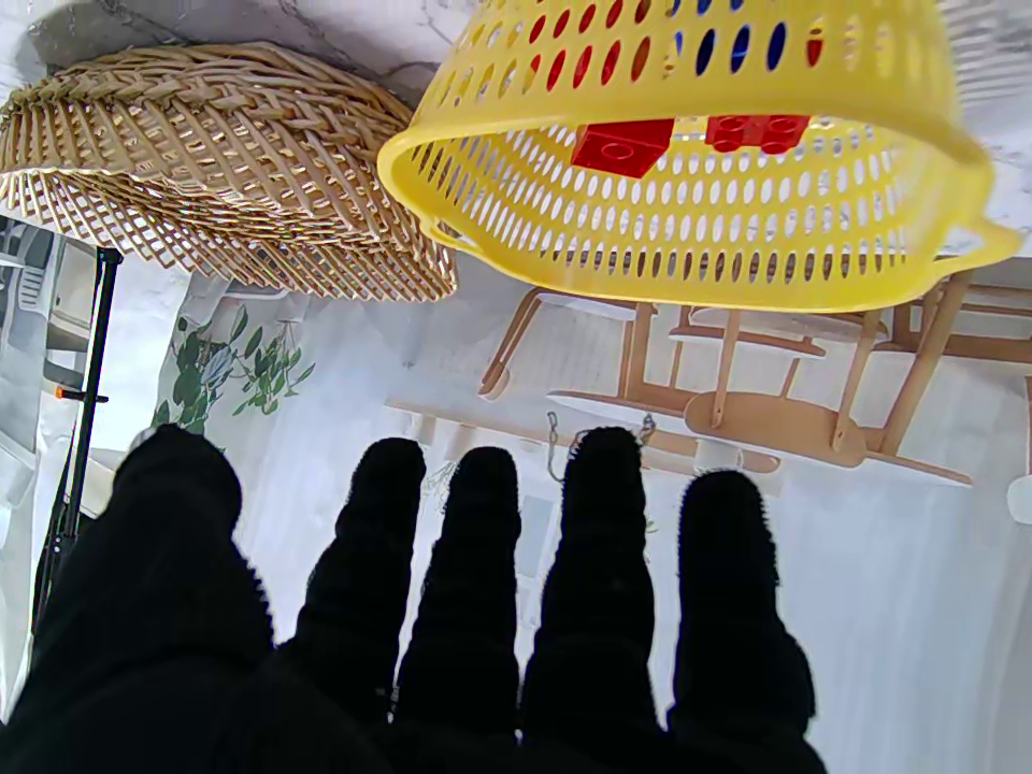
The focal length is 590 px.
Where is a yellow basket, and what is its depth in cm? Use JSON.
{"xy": [689, 183], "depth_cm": 25.5}
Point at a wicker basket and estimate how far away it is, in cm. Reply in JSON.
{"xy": [216, 161], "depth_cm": 23.4}
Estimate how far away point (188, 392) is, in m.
1.075
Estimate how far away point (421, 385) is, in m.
0.804
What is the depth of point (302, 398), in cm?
90.7
